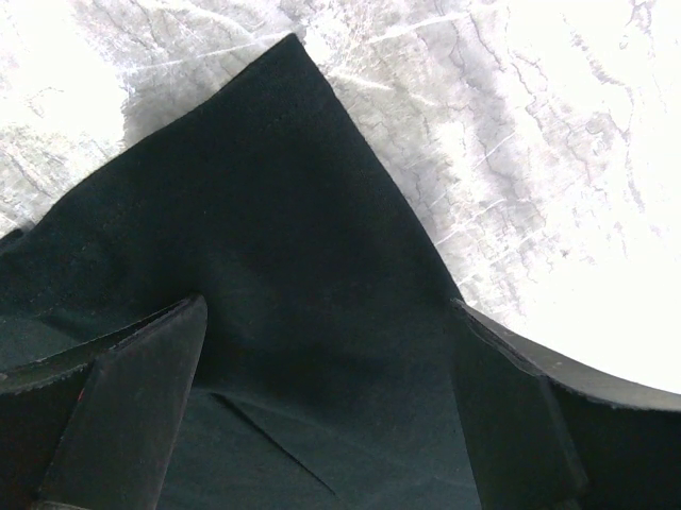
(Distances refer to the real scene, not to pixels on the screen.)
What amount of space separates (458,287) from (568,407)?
105 millimetres

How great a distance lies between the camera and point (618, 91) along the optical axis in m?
0.14

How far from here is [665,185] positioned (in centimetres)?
16.6

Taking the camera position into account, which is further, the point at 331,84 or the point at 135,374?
the point at 331,84

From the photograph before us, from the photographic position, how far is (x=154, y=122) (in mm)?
122

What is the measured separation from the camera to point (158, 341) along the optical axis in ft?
0.36

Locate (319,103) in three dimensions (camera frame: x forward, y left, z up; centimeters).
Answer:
(12.8, 0.6, 4.7)

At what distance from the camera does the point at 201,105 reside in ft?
0.40

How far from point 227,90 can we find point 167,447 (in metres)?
0.10

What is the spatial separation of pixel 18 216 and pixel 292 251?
0.09 meters

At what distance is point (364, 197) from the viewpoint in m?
0.14

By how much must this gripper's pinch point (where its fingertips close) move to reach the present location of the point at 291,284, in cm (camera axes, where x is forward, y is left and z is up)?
(0.3, 1.2, 0.8)

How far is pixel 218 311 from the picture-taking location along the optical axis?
0.498ft

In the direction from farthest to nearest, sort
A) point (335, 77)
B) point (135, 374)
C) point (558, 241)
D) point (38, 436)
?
point (558, 241), point (335, 77), point (135, 374), point (38, 436)

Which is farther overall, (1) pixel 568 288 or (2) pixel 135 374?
(1) pixel 568 288

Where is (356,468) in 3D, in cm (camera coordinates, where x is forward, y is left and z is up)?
(20.4, -0.9, -10.4)

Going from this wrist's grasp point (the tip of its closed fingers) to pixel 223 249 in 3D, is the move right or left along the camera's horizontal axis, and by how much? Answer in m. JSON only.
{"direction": "left", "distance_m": 0.033}

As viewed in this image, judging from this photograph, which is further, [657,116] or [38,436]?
[657,116]

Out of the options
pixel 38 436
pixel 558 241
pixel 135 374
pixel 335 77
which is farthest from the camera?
pixel 558 241

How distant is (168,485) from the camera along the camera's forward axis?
18.8cm

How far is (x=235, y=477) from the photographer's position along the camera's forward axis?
193 mm

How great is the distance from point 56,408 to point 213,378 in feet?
0.29

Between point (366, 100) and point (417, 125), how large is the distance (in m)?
0.02

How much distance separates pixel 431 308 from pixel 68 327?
13.2 centimetres

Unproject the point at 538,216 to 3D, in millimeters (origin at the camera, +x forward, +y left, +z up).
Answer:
(162, -78, 16)

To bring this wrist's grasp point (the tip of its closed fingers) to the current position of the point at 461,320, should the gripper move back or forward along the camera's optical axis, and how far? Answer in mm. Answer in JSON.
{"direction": "back", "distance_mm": 22}

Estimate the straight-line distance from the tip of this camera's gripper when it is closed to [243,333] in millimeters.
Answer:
33
